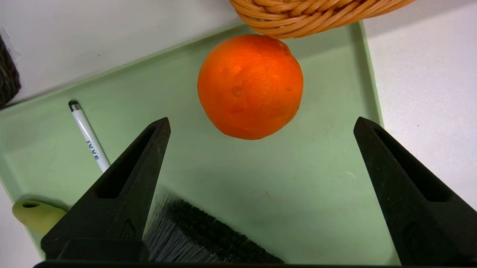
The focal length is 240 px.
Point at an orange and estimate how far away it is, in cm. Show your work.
Position in the image: (250, 75)
Endpoints: (203, 108), (298, 63)
Span in pixels = √((298 − 203)² + (108 − 63)²) = 105 px
Real span ≈ 6.6 cm
Distance from the camera = focal length × real span / span in pixels = 240 × 6.6 / 105 = 15.1 cm
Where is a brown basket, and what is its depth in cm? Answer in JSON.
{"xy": [282, 19], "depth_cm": 12.2}
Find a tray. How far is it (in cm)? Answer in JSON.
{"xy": [282, 184], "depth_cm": 23.0}
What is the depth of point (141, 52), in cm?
22.0
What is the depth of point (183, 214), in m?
0.230
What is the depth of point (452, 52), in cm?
18.8
